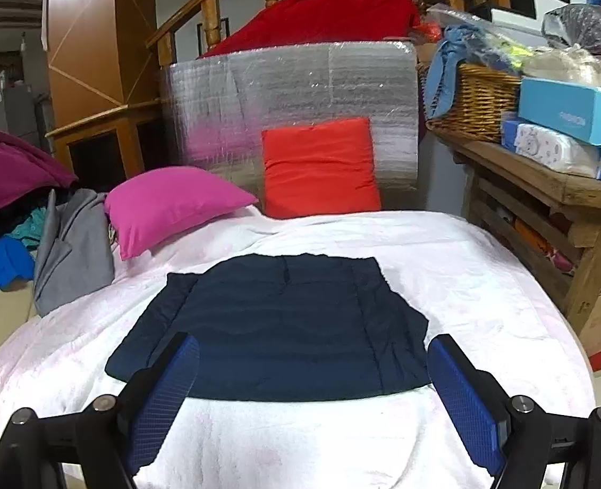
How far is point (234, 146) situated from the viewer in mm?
1248

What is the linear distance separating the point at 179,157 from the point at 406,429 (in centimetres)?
126.4

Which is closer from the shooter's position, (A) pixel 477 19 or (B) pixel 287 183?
(A) pixel 477 19

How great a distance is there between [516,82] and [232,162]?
3.469ft

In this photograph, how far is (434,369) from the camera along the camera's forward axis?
0.334ft

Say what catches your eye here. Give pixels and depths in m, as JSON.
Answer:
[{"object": "garment", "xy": [275, 326], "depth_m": 0.479}, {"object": "fluffy white blanket", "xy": [474, 295], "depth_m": 0.587}]

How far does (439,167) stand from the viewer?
4.092 feet

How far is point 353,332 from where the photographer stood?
1.534 ft

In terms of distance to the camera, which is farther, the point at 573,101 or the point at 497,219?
the point at 497,219

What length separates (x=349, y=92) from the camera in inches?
44.18

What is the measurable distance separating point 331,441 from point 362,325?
0.599ft

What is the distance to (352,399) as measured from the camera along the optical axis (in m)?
0.417

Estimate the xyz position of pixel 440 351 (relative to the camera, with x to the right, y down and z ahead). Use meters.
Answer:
(0.046, 0.036, 0.098)

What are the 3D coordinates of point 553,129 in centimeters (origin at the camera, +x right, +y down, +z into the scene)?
(54.5, -25.1, 51.6)

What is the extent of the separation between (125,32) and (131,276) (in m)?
0.901

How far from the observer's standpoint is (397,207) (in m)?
1.308

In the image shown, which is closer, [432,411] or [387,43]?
[432,411]

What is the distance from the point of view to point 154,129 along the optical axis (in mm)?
1178
